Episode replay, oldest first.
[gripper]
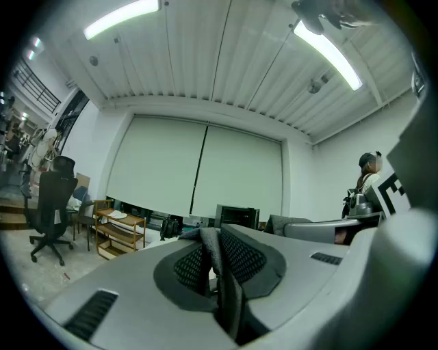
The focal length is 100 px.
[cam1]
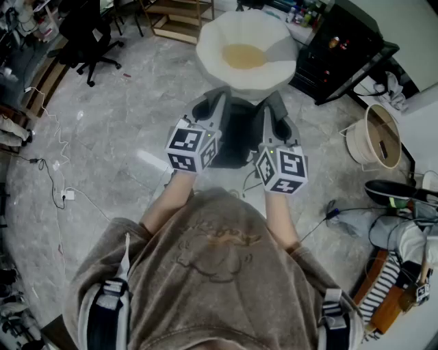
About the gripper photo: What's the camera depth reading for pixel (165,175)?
Roughly 1.62 metres from the viewpoint.
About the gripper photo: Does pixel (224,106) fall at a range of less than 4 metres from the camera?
Yes
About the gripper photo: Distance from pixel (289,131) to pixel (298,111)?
Roughly 0.50 metres in a straight line.
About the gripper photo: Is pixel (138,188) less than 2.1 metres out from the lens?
Yes
